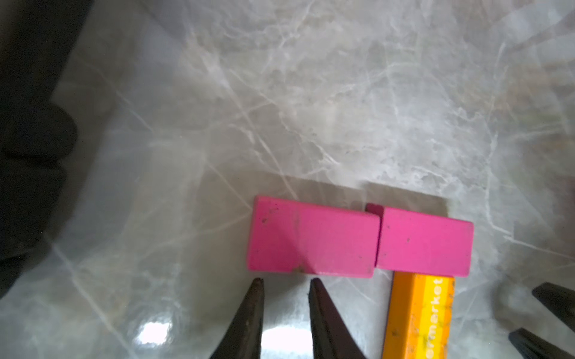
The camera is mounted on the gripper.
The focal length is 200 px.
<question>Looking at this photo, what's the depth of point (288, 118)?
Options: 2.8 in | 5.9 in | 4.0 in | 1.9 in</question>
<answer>4.0 in</answer>
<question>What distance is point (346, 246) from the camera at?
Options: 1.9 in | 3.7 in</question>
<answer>3.7 in</answer>
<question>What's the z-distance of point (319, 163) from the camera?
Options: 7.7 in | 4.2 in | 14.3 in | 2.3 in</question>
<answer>4.2 in</answer>
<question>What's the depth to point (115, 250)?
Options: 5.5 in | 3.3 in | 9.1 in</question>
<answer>3.3 in</answer>
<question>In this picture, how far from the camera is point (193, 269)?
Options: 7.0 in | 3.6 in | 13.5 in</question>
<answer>3.6 in</answer>
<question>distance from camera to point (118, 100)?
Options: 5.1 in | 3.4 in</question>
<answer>3.4 in</answer>
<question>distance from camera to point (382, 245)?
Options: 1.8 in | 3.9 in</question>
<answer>3.9 in</answer>
